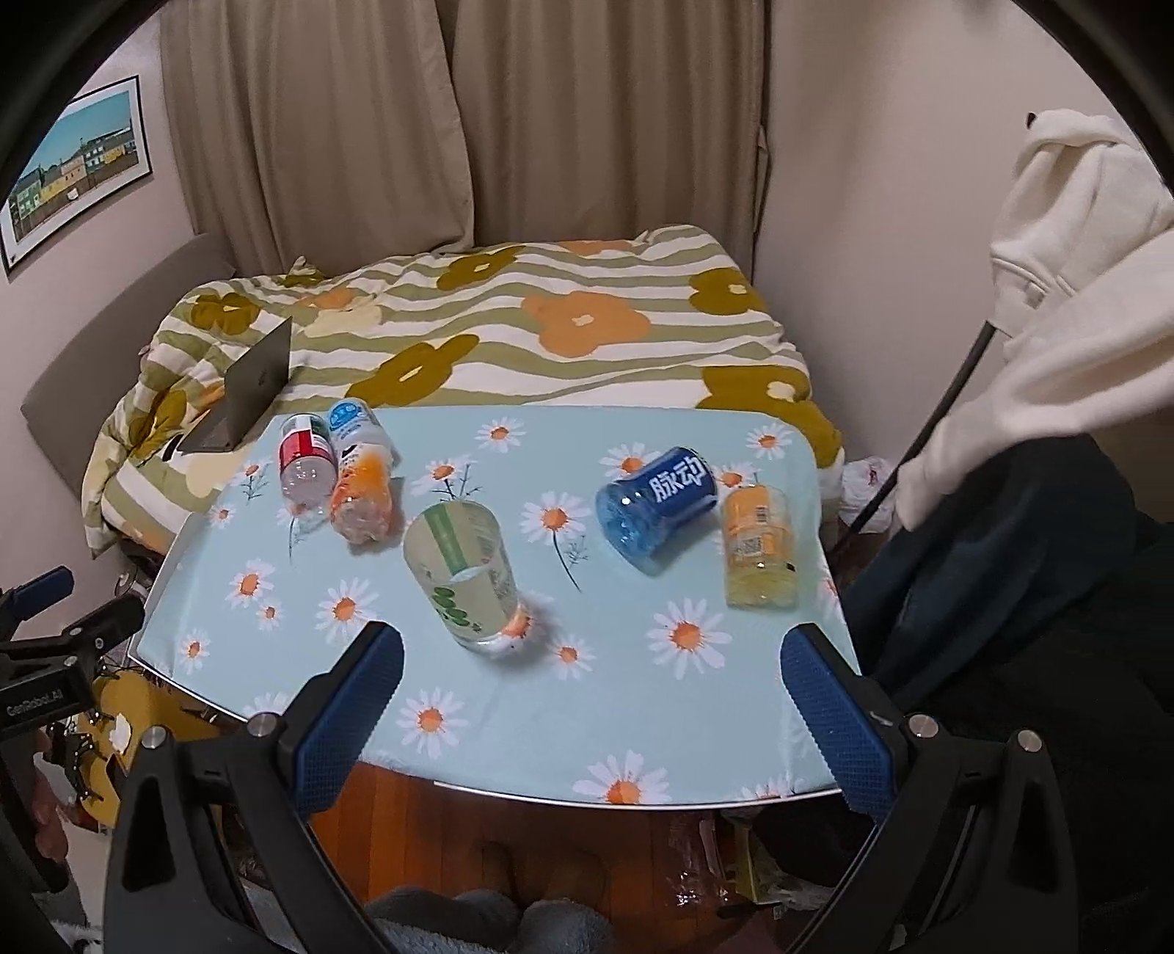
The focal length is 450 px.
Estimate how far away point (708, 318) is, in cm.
94.7
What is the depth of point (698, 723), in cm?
28.3
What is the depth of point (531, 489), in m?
0.427
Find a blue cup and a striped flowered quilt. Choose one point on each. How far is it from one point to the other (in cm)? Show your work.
Blue cup: pixel (642, 508), depth ≈ 33.7 cm
Striped flowered quilt: pixel (654, 319), depth ≈ 96.3 cm
Difference in the image plane ≈ 43.0 cm
Depth difference = 96.3 − 33.7 = 62.6 cm
Straight-line distance = √(difference in the image plane² + depth difference²) = √(43.0² + 62.6²) = 75.9 cm
